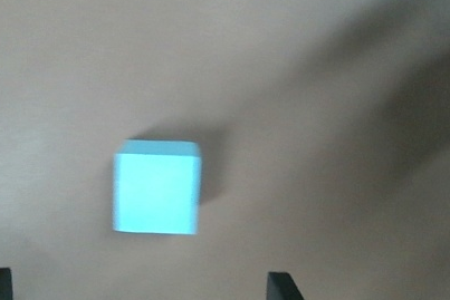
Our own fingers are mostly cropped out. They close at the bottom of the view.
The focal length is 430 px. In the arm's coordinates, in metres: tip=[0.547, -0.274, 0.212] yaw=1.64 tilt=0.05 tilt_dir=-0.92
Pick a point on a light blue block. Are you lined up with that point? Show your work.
Light blue block: pixel (158, 173)
Going straight down, the gripper lands at: (163, 189)
Offset right in the picture ≈ -0.004 m
Offset up in the picture ≈ 0.012 m
Picture right, in the arm's axes = (cos(yaw), sin(yaw)) = (cos(1.64), sin(1.64)) = (-0.069, 0.998)
Picture up, in the arm's axes = (-sin(yaw), cos(yaw)) = (-0.998, -0.069)
Move = offset right × picture right + offset up × picture up = -0.004 × (-0.069, 0.998) + 0.012 × (-0.998, -0.069) = (-0.012, -0.005) m
Target = tip + move = (0.547, -0.274) + (-0.012, -0.005) = (0.535, -0.279) m
Length of the move = √((-0.012)² + (-0.005)²) = 0.013 m
Lined up (within 0.02 m)? 0.013 < 0.02, so yes
